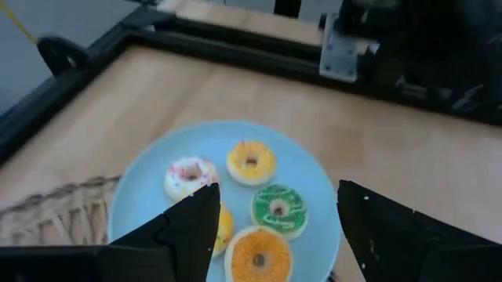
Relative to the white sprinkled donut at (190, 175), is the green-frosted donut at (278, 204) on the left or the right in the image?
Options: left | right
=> right
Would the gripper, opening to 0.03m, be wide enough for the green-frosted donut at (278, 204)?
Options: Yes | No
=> No
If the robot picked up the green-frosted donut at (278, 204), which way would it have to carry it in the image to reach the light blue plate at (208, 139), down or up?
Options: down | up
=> up
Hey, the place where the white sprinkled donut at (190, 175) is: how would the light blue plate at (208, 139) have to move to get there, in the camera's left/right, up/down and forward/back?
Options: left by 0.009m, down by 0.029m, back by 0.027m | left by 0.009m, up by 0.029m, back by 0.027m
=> left by 0.009m, down by 0.029m, back by 0.027m
